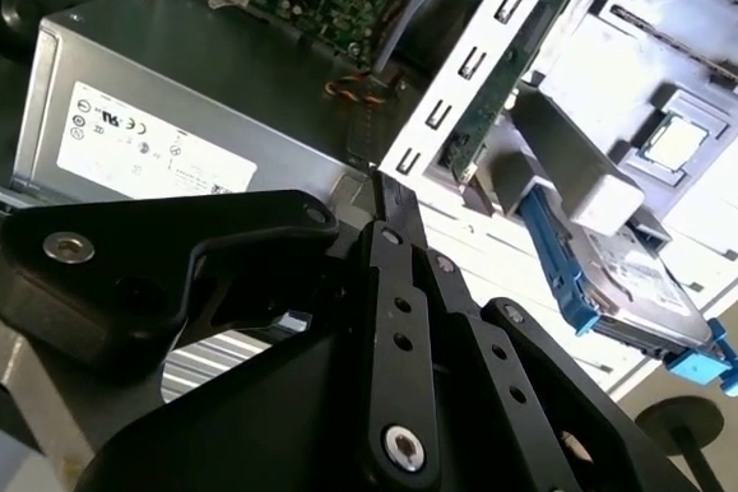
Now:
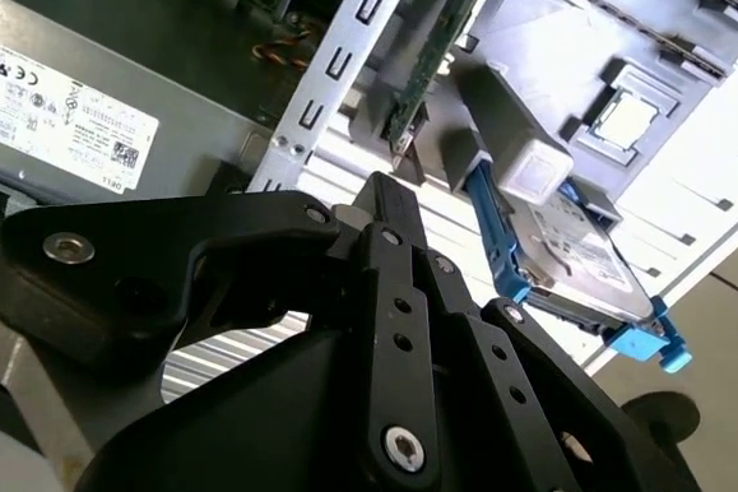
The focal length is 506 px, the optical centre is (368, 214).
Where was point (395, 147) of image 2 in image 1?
[460, 177]
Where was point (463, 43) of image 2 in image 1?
[528, 78]
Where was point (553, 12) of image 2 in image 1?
[607, 41]
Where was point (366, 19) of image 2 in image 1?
[467, 75]
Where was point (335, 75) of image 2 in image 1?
[434, 126]
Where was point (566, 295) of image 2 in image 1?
[630, 321]
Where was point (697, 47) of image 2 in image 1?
out of view
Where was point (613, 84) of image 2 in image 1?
[664, 109]
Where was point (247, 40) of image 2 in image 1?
[312, 74]
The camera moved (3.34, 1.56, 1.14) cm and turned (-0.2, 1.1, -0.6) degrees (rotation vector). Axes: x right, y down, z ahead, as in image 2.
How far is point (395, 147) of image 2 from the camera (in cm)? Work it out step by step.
Match in image 1: (460, 177)
Lens distortion: small
With the camera's turn undone = (460, 177) rotated by (0.2, -1.1, 0.6) degrees = (450, 176)
Disparity in x = 450 - 395 = 55 px
Pixels from centre = 450 - 368 = 82 px
Depth = (focal length * move right - pixels from centre * move ahead) / disparity = (506 * 3.34 - 82 * 1.14) / 55 = (1690.04 - 93.48) / 55 = 1596.56 / 55 = 29.0 cm
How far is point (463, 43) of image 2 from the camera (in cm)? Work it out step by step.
Match in image 1: (528, 78)
Lens distortion: small
With the camera's turn undone = (528, 78) rotated by (0.2, -1.1, 0.6) degrees = (519, 79)
Disparity in x = 519 - 463 = 56 px
Pixels from centre = 519 - 368 = 151 px
Depth = (focal length * move right - pixels from centre * move ahead) / disparity = (506 * 3.34 - 151 * 1.14) / 56 = (1690.04 - 172.14) / 56 = 1517.9 / 56 = 27.1 cm
